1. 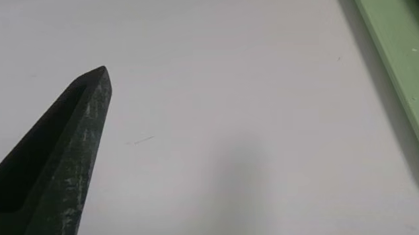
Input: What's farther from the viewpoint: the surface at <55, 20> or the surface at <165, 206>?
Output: the surface at <55, 20>
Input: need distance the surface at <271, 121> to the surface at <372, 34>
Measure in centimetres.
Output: 8.5 cm
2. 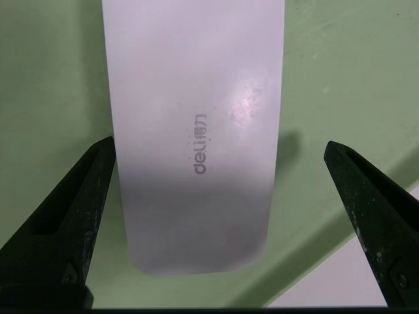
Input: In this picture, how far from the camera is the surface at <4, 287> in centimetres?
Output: 5.6 cm
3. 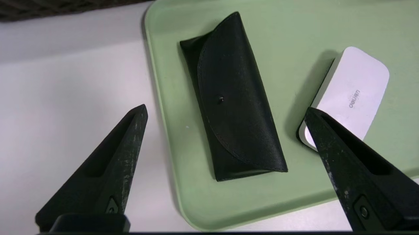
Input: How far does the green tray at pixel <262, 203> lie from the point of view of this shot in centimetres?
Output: 23.0 cm
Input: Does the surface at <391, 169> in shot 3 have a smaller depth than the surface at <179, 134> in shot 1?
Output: yes
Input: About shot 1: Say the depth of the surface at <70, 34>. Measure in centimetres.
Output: 28.8 cm
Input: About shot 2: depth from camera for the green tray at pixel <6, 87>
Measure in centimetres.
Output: 11.2 cm
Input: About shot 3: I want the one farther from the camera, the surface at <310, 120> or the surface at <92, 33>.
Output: the surface at <92, 33>
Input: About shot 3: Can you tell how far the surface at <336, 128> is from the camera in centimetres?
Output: 9.9 cm
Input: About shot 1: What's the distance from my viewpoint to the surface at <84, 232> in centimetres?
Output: 23.2 cm
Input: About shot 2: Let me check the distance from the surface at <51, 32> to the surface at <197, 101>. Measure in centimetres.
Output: 6.7 cm
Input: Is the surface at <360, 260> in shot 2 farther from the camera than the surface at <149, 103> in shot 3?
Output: no
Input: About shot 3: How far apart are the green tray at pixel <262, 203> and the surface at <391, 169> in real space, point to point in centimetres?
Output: 17.1 cm
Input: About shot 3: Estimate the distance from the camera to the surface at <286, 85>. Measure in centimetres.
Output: 25.4 cm
